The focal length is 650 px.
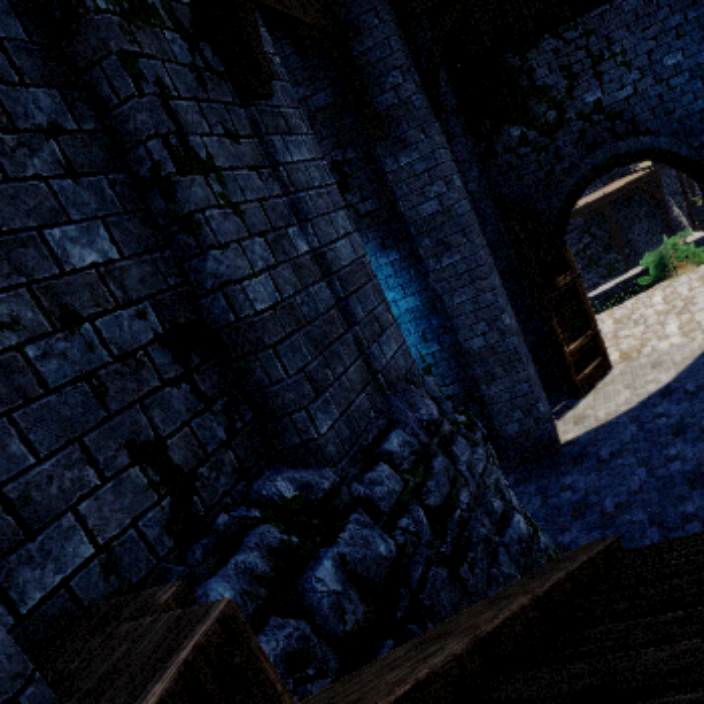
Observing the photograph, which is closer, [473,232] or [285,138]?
[285,138]

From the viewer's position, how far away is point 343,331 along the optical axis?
4.29m

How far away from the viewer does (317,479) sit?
3.48 metres

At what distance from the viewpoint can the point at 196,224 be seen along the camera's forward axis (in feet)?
11.2

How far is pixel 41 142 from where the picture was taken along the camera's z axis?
3036mm

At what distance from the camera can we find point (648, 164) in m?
32.8

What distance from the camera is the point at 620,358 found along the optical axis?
1267cm

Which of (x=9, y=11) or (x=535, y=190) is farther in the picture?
(x=535, y=190)

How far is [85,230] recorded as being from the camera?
3.06 m

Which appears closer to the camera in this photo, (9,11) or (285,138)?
(9,11)

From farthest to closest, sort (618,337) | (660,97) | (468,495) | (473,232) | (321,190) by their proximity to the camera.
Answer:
(618,337) > (660,97) > (473,232) > (321,190) > (468,495)

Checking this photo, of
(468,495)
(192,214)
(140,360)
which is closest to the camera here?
(140,360)

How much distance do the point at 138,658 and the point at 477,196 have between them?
37.7ft

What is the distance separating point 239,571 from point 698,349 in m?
10.9

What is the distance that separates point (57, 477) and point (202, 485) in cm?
73

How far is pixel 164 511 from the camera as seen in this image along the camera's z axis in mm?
2810

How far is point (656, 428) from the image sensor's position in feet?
29.8

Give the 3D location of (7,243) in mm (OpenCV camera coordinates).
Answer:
(-1256, -387, 2679)

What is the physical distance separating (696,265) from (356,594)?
1869 cm

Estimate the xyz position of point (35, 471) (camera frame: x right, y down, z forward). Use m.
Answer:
(-1.07, 0.43, 2.39)

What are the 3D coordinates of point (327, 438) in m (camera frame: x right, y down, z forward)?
(-0.12, 0.49, 3.61)

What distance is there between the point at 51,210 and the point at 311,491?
1705mm

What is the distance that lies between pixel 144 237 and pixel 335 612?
201 centimetres
